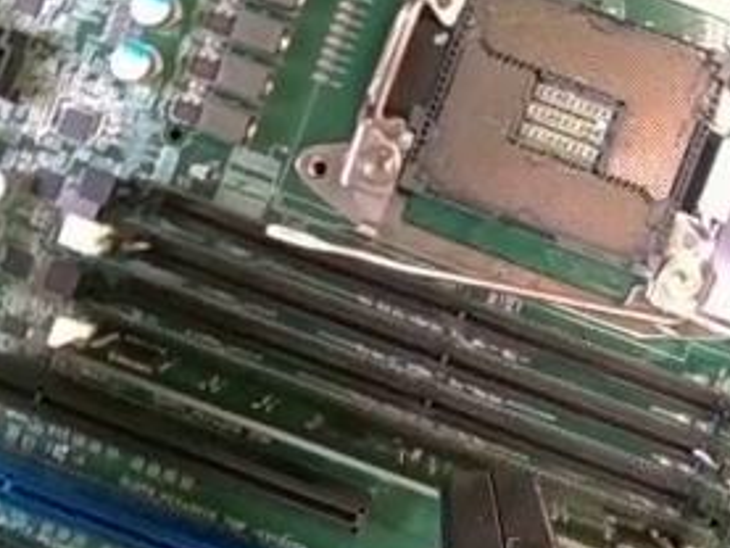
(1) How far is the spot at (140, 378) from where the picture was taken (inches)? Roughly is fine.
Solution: 9 in
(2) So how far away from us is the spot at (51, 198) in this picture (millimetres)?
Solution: 233 mm
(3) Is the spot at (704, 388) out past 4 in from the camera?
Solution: yes
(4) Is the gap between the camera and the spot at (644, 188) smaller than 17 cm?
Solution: no
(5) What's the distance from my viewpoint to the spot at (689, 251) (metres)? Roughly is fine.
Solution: 0.22 m
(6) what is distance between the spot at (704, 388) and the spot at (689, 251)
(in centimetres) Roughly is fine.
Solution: 3 cm
